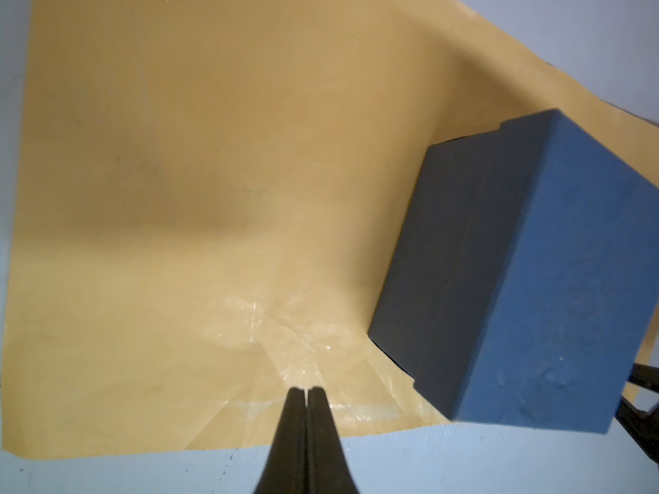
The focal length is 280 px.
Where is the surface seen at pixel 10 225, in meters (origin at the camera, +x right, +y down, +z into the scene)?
(-0.143, -0.009, 0.111)

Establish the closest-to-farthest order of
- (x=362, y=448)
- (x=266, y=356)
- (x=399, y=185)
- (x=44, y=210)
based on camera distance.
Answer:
(x=44, y=210) < (x=266, y=356) < (x=399, y=185) < (x=362, y=448)

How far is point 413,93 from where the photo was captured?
0.180 m

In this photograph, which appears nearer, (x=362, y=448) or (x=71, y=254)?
(x=71, y=254)

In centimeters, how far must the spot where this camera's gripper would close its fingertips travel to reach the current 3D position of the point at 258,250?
8.5

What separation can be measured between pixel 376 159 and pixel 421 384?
12.3 centimetres

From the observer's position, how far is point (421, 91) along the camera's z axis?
0.597 feet

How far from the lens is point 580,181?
0.137 metres

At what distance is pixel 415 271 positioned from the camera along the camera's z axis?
17.1cm

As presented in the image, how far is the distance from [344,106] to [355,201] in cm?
5.2

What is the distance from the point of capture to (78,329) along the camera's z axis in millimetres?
127

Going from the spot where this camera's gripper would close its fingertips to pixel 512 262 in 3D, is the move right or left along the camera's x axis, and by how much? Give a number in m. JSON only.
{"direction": "right", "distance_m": 0.089}

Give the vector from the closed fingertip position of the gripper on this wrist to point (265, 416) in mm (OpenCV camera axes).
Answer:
(-32, 49, 77)

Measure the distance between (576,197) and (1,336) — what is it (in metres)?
0.273

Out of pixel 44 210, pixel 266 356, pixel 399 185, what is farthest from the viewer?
pixel 399 185

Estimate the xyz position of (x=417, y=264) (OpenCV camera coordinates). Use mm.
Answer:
(52, 10, 171)

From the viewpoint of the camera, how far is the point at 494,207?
0.458ft

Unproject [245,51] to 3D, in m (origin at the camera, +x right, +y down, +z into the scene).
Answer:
(-0.044, -0.094, 0.138)

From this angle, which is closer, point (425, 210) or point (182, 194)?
point (182, 194)

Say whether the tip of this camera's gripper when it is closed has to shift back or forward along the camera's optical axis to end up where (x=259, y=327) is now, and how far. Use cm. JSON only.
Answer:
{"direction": "forward", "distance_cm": 6.7}

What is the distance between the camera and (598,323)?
0.159m

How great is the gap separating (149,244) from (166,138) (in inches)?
1.99

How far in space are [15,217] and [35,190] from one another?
0.014 metres

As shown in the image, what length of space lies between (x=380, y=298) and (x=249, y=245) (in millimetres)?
93

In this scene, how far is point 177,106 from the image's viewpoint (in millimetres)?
130

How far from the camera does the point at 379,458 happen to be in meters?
0.218

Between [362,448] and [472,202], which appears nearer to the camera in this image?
[472,202]
